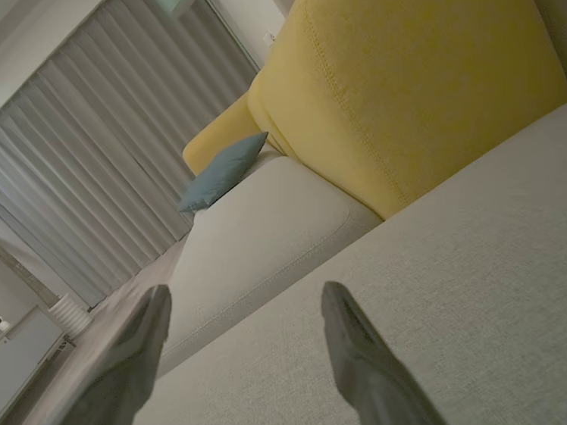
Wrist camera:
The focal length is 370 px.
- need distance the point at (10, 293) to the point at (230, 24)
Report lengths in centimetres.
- about 300.3 cm
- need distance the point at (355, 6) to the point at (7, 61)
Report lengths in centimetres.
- about 390.4 cm
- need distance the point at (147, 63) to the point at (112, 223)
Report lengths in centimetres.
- about 157.8 cm
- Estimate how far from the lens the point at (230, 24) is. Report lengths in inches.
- about 124.0 in
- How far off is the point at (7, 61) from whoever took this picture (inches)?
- about 128.6 in
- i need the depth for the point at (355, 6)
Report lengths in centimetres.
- about 53.7 cm
